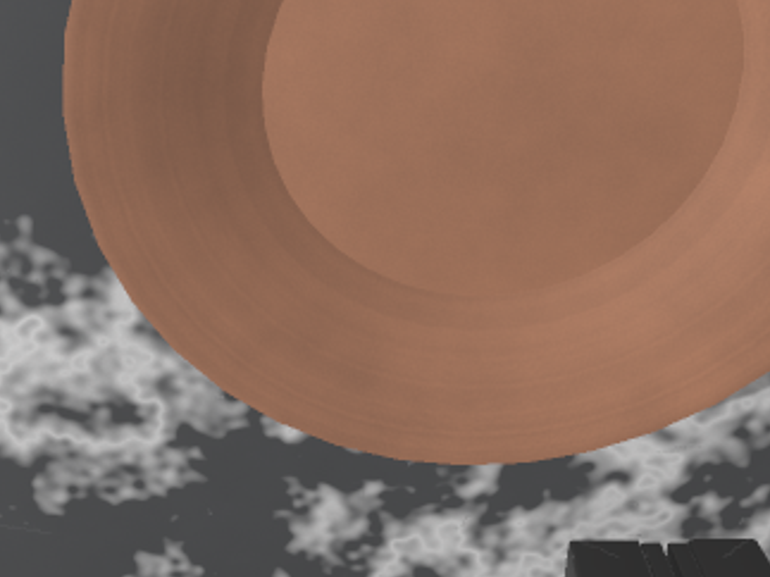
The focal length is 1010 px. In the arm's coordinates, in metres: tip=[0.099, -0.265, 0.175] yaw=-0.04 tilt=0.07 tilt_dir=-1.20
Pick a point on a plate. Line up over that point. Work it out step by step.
Plate: pixel (516, 84)
Spot straight below the gripper: (476, 106)
Gap right in the picture ~ 0.010 m
Gap up in the picture ~ 0.005 m
Picture right, in the arm's axes = (cos(yaw), sin(yaw)) = (cos(-0.04), sin(-0.04)) = (0.999, -0.040)
Picture up, in the arm's axes = (-sin(yaw), cos(yaw)) = (0.040, 0.999)
Move = gap right * picture right + gap up * picture up = 0.010 * (0.999, -0.040) + 0.005 * (0.040, 0.999) = (0.010, 0.005) m
Goal = tip + move = (0.099, -0.265) + (0.010, 0.005) = (0.109, -0.260) m
Distance to move = sqrt(0.010**2 + 0.005**2) = 0.011 m
Lined up before moving (within 0.02 m)? 0.011 < 0.02, so yes
